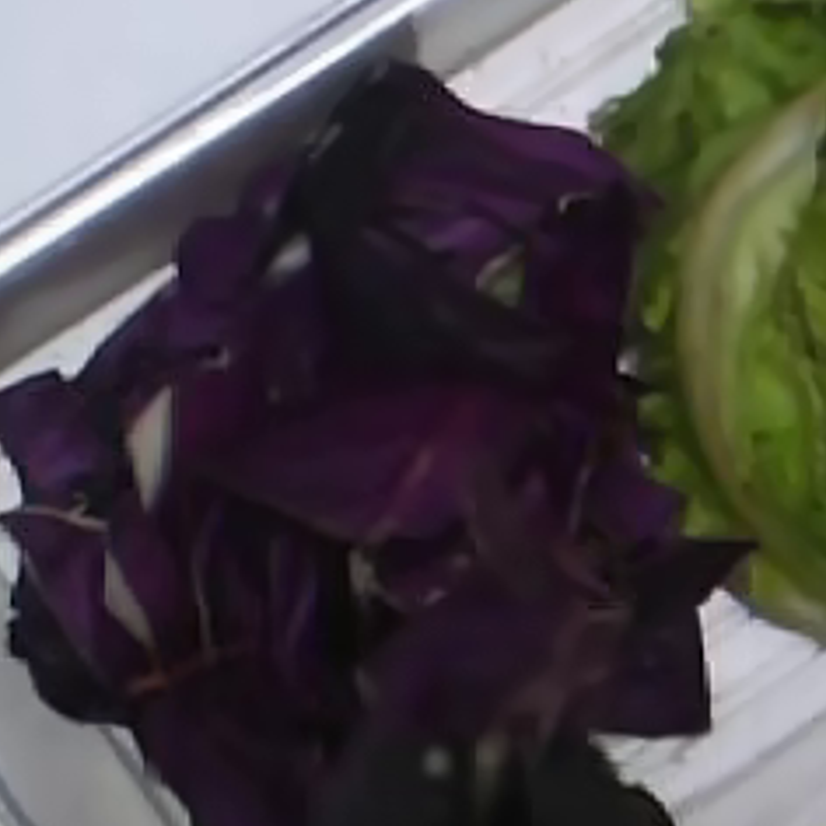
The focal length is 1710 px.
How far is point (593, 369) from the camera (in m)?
0.250
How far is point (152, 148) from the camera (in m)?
0.245
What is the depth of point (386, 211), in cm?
25.6
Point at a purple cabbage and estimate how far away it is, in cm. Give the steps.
Position in the image: (341, 495)
Edges: (56, 713), (622, 345)
Size in the image = sqrt((622 - 56)^2 + (713 - 345)^2) = 675 px
True size ≈ 9.8 cm
Distance from the camera = focal length * true size / size in the image = 1710 * 9.8 / 675 = 24.8 cm
